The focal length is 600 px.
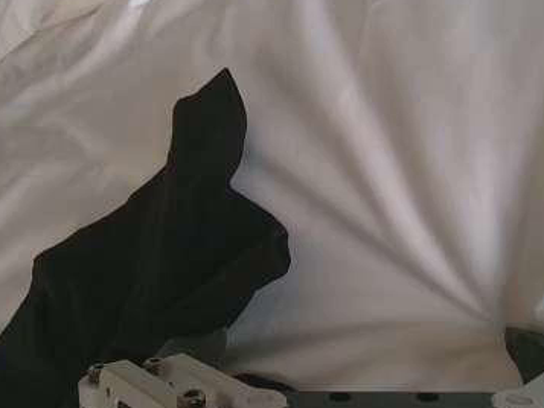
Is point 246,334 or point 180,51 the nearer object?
point 246,334

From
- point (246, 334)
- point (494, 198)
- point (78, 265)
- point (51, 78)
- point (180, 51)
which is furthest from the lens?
point (51, 78)

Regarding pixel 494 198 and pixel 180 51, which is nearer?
pixel 494 198

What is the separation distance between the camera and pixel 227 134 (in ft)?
0.981

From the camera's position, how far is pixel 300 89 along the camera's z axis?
0.292 meters

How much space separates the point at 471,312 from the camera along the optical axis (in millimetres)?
205

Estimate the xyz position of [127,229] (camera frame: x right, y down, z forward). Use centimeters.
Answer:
(-8.2, 1.5, 35.6)

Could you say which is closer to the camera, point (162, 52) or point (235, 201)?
point (235, 201)

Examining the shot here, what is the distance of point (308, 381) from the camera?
0.229 metres

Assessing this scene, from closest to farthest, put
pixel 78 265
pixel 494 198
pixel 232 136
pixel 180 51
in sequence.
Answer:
pixel 494 198
pixel 232 136
pixel 78 265
pixel 180 51

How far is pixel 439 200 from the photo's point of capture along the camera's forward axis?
220 mm

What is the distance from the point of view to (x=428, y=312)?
211 millimetres

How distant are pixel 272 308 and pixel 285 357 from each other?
2.5 cm

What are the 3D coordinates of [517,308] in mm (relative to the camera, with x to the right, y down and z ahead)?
(84, 36, 196)

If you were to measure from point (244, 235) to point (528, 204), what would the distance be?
0.410ft

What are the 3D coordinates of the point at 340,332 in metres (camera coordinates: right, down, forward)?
(0.026, 0.049, 0.225)

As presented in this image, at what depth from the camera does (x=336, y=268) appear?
0.771 ft

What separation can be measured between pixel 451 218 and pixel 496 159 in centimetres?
2.7

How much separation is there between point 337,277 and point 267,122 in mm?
99

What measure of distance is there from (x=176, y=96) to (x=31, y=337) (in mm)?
172

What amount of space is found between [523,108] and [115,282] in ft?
0.783

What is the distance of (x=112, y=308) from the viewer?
1.109 feet

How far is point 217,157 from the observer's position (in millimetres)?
294
